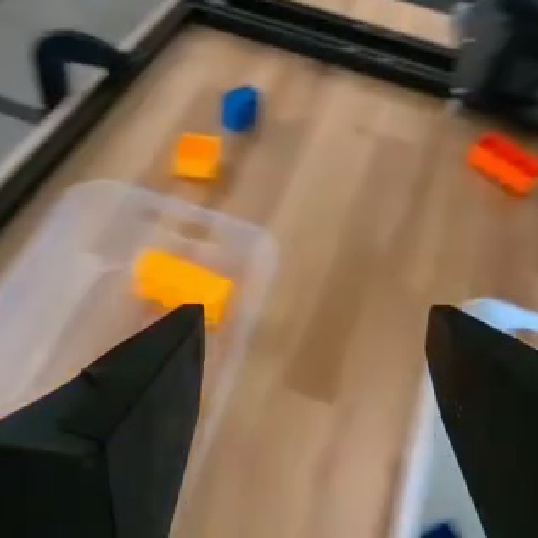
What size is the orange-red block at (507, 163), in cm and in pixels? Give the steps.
Real span ~ 6.5 cm
Edge pixels: (476, 143), (535, 182)
Span in pixels = sqrt((535 - 476)**2 + (182 - 143)**2) = 71 px
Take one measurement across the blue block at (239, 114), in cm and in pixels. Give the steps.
Real span ~ 3.9 cm
Edge pixels: (239, 89), (239, 131)
Span in pixels = 131 - 89 = 42 px
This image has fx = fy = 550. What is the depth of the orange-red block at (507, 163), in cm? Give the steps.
Distance = focal length * real span / span in pixels = 550 * 6.5 / 71 = 50.4 cm
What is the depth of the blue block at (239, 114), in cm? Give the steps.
Distance = focal length * real span / span in pixels = 550 * 3.9 / 42 = 51.1 cm
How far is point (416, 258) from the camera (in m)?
0.454
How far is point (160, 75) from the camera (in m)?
0.563
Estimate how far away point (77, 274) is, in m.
0.402
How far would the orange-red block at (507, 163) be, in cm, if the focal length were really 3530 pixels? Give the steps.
Distance = focal length * real span / span in pixels = 3530 * 6.5 / 71 = 323.2 cm
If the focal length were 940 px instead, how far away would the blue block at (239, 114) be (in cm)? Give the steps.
Distance = focal length * real span / span in pixels = 940 * 3.9 / 42 = 87.3 cm
